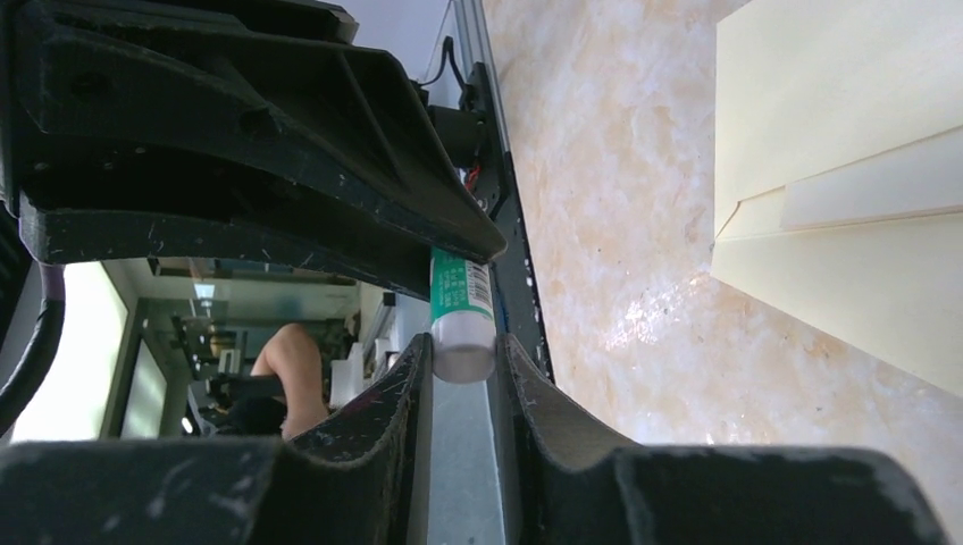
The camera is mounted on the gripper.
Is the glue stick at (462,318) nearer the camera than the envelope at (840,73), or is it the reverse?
the glue stick
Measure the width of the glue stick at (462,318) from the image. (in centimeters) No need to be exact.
2 cm
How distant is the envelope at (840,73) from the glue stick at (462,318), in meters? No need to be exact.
0.18 m
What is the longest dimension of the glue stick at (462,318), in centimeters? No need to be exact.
4 cm
